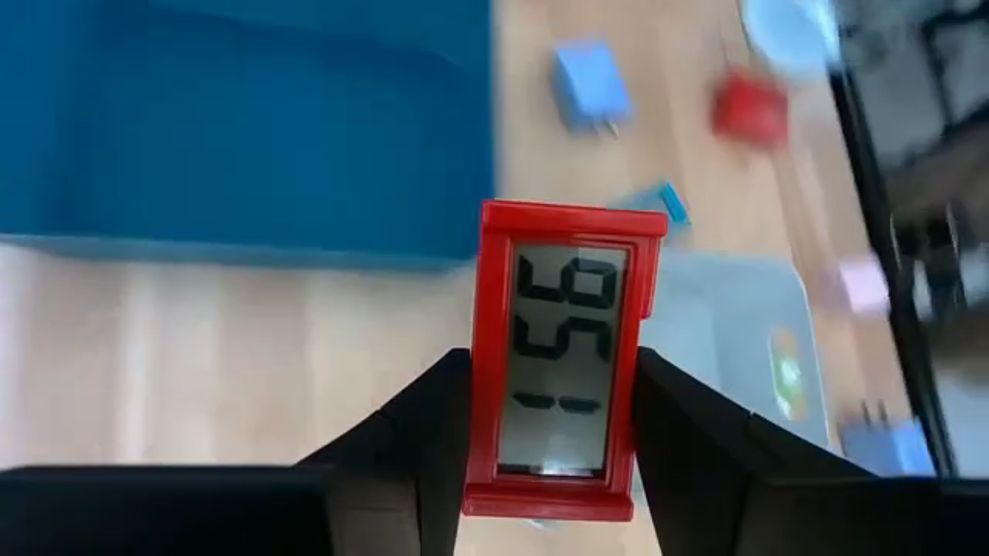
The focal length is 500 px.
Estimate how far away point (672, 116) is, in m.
0.411
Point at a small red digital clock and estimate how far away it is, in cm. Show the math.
Position in the image: (564, 379)
Edges: (549, 519), (574, 206)
Size in the image = sqrt((574 - 549)^2 + (519 - 206)^2) = 314 px
Real size: about 6.1 cm
Depth = focal length * real size / size in the image = 500 * 6.1 / 314 = 9.7 cm
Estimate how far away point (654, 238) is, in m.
0.093
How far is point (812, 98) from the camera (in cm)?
46.4
